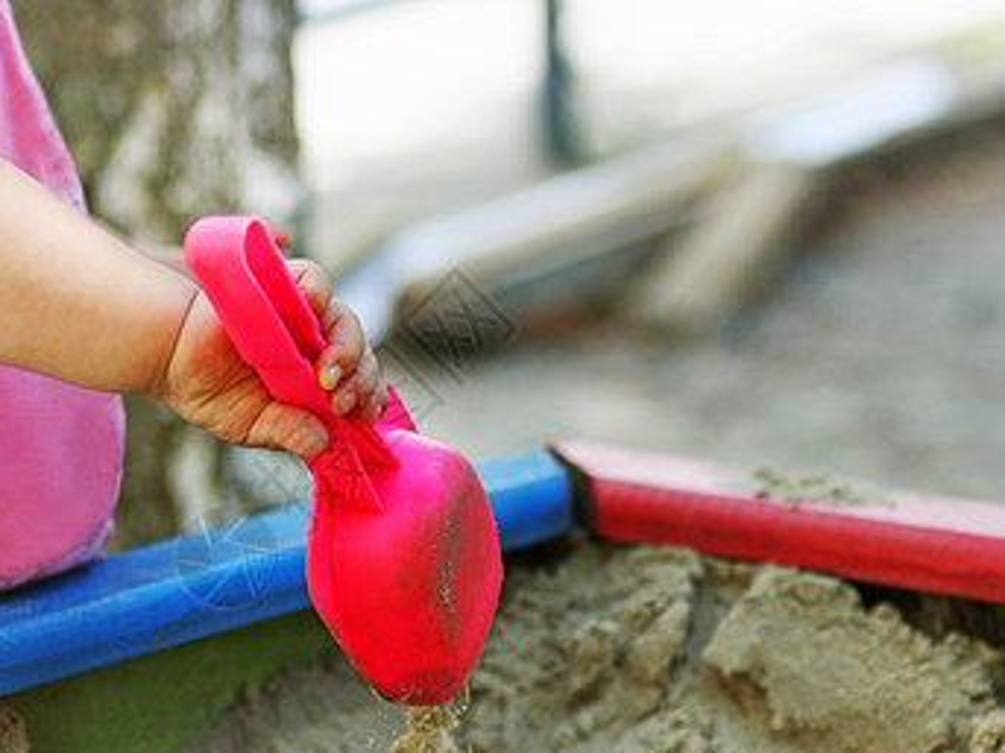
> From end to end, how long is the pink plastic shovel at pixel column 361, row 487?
approx. 185 millimetres
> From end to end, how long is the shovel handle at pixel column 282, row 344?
approx. 110 millimetres
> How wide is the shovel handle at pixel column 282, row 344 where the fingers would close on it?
approx. 26 millimetres
